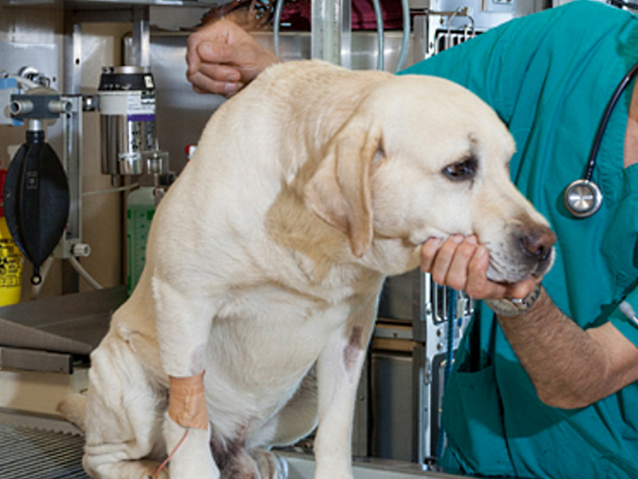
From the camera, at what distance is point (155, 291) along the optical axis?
102 cm

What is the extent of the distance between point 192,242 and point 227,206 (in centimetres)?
6

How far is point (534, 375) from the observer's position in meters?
1.12

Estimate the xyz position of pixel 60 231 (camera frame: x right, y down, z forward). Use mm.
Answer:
(-571, -17, 2070)

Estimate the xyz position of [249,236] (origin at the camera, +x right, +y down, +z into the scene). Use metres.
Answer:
(-0.07, 0.00, 0.95)

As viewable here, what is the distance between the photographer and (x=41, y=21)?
233 centimetres

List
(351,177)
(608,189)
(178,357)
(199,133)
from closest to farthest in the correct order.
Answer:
(351,177) → (178,357) → (608,189) → (199,133)

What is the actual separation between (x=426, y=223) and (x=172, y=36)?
1.67 m

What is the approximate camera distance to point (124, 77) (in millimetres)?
1963

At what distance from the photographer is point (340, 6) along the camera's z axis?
5.69ft

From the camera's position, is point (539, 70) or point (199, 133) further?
point (199, 133)

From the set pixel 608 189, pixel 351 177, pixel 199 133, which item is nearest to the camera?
pixel 351 177

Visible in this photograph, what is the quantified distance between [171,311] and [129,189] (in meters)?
1.61

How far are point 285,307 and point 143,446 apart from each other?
278 mm

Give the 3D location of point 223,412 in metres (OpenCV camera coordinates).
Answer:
(-0.12, 0.22, 1.16)

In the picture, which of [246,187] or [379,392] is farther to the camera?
[379,392]

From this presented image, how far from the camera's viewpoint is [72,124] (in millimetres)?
2038

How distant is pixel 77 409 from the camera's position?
4.57 ft

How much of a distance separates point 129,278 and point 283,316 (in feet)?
4.29

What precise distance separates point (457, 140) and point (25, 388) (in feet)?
4.45

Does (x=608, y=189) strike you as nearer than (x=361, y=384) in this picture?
Yes

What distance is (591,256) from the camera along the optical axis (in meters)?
1.18

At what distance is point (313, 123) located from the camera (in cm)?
91
